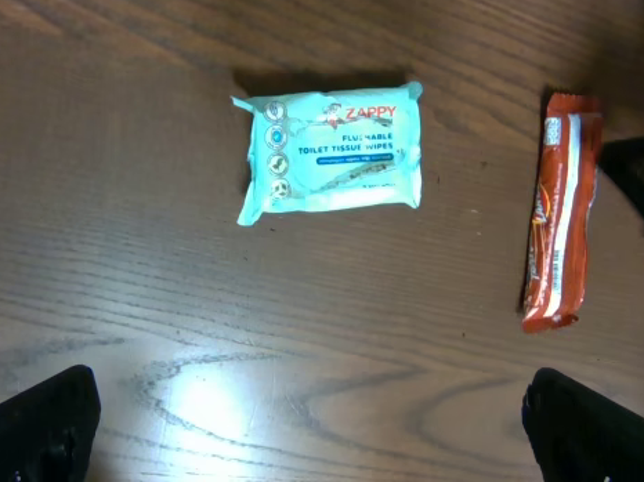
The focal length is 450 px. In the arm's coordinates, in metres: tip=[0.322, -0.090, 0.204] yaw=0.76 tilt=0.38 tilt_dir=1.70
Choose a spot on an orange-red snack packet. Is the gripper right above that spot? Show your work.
Orange-red snack packet: pixel (574, 122)
Where the gripper would land: (233, 238)
Offset right in the picture ≈ 0.254 m
Offset up in the picture ≈ 0.083 m
Picture right, in the arm's axes = (cos(yaw), sin(yaw)) = (cos(0.76), sin(0.76)) = (0.725, 0.689)
Picture up, in the arm's axes = (-sin(yaw), cos(yaw)) = (-0.689, 0.725)
Move = offset right × picture right + offset up × picture up = 0.254 × (0.725, 0.689) + 0.083 × (-0.689, 0.725) = (0.127, 0.235) m
New position = tip + move = (0.322, -0.090) + (0.127, 0.235) = (0.449, 0.145) m
Distance to move = √(0.127² + 0.235²) = 0.267 m
Lined up (within 0.02 m)? 0.267 ≥ 0.02, so no
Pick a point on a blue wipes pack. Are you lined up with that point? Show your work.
Blue wipes pack: pixel (335, 156)
Where the gripper would land: (233, 238)
Offset right in the picture ≈ 0.060 m
Offset up in the picture ≈ 0.055 m
Picture right, in the arm's axes = (cos(yaw), sin(yaw)) = (cos(0.76), sin(0.76)) = (0.725, 0.689)
Picture up, in the arm's axes = (-sin(yaw), cos(yaw)) = (-0.689, 0.725)
Move = offset right × picture right + offset up × picture up = 0.060 × (0.725, 0.689) + 0.055 × (-0.689, 0.725) = (0.006, 0.081) m
New position = tip + move = (0.322, -0.090) + (0.006, 0.081) = (0.328, -0.009) m
Distance to move = √(0.006² + 0.081²) = 0.081 m
Lined up (within 0.02 m)? 0.081 ≥ 0.02, so no
